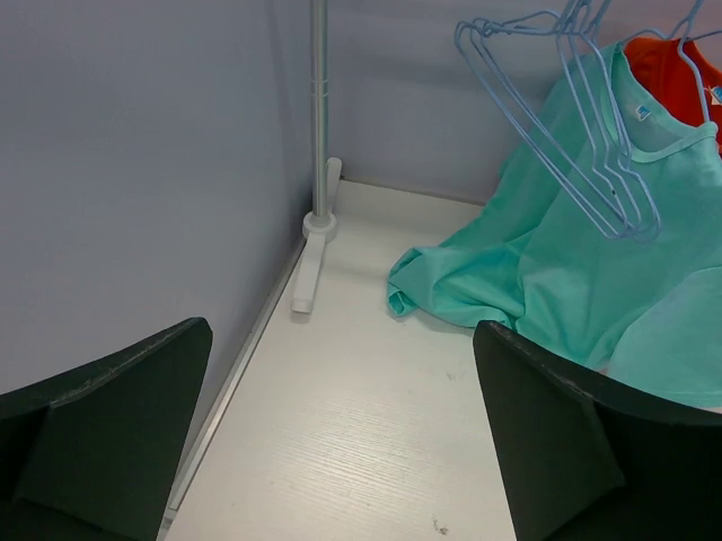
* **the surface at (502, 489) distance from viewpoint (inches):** 19.6
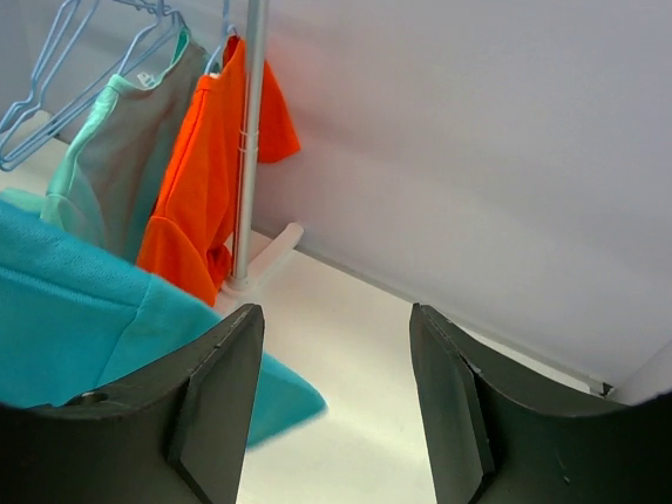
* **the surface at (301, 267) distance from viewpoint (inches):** 31.1
